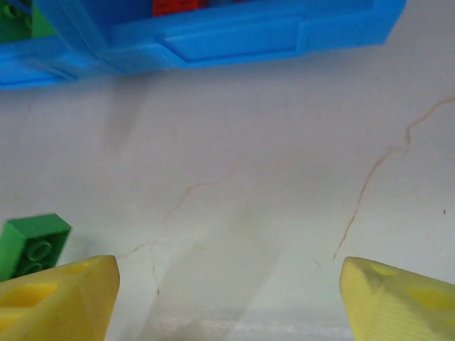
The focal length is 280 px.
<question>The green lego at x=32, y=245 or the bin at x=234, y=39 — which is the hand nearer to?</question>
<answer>bin</answer>
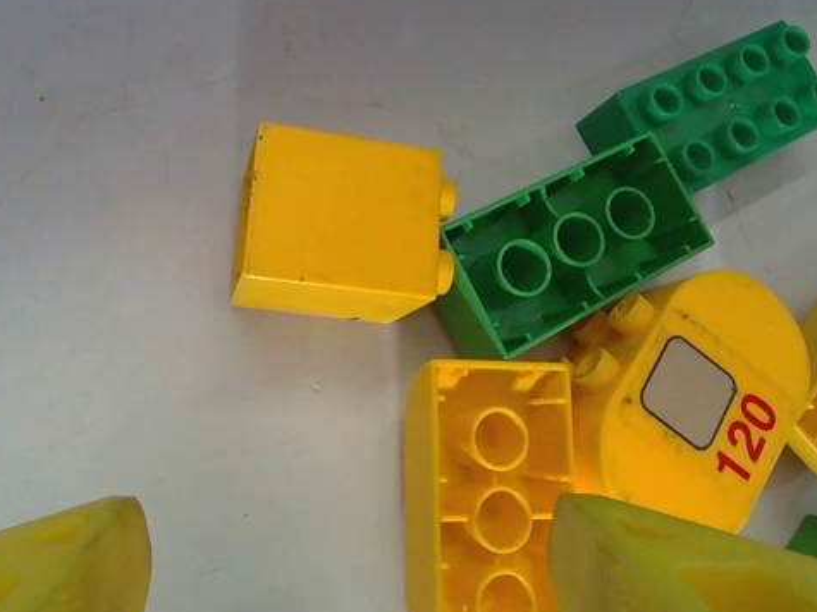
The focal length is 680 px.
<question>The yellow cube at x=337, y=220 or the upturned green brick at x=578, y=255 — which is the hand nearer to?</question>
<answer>yellow cube</answer>
